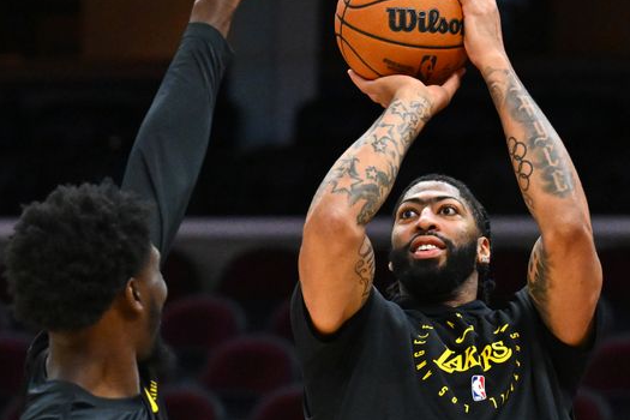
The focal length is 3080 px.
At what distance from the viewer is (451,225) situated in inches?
222

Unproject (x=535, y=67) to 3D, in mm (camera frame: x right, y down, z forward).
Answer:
(1374, -885, 19134)

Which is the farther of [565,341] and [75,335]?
[565,341]

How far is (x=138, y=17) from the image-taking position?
21.3 m

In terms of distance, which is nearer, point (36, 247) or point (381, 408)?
point (36, 247)

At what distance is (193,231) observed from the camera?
14863mm

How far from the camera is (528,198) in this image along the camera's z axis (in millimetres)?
5542

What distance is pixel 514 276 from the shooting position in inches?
510

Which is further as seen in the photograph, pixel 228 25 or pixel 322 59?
pixel 322 59

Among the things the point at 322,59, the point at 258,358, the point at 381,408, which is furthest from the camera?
the point at 322,59

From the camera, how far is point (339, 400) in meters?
5.36

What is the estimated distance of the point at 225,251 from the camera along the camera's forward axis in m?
14.8

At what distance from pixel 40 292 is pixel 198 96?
115cm

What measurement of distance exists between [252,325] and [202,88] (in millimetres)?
8541

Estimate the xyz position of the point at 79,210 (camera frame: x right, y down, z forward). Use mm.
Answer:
(-327, 1, 4283)

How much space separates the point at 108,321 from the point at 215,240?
1044 centimetres

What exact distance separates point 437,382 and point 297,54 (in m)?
12.6

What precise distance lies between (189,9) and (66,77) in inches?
48.1

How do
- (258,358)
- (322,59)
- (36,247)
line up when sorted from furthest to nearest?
(322,59), (258,358), (36,247)

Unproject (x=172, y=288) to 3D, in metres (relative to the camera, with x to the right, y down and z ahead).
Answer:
(-0.65, 0.36, 14.04)

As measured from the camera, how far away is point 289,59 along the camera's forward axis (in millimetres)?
17923

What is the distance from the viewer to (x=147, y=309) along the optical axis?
4.45 metres

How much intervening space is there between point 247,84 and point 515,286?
533 centimetres
